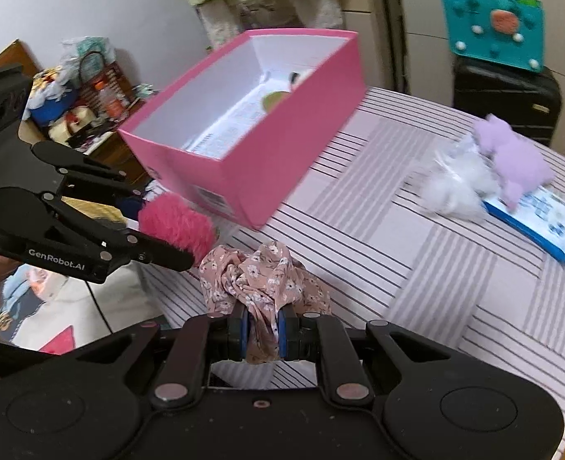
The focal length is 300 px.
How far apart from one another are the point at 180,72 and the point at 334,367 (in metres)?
1.626

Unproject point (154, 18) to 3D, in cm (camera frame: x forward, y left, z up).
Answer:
(110.5, 58.6, 100.9)

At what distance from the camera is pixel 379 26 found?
3.362 feet

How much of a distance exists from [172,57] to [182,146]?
1182 mm

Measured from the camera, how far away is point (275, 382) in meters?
0.239

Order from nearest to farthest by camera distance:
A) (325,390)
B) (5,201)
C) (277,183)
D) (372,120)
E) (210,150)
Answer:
(325,390)
(5,201)
(277,183)
(372,120)
(210,150)

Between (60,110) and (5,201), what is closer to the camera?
(5,201)

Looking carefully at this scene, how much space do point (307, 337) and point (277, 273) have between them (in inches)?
1.67

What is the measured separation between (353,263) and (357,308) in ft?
0.146

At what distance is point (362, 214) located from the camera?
313 mm

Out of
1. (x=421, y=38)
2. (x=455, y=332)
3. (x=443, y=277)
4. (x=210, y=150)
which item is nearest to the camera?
(x=455, y=332)

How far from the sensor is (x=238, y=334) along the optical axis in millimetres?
97

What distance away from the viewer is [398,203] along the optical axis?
1.015ft

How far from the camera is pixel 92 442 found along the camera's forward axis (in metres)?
0.035

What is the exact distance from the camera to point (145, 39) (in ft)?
3.725

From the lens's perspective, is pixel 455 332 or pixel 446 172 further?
pixel 446 172

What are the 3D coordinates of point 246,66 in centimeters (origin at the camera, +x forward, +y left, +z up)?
(47.7, 5.8, 28.3)

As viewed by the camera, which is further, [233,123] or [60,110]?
[60,110]

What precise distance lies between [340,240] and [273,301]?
0.185 m

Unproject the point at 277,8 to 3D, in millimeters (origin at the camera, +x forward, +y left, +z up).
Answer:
(1137, 4, 1008)

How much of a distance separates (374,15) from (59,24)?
1306 millimetres

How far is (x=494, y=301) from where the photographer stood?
222 millimetres

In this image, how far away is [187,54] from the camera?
4.369 ft
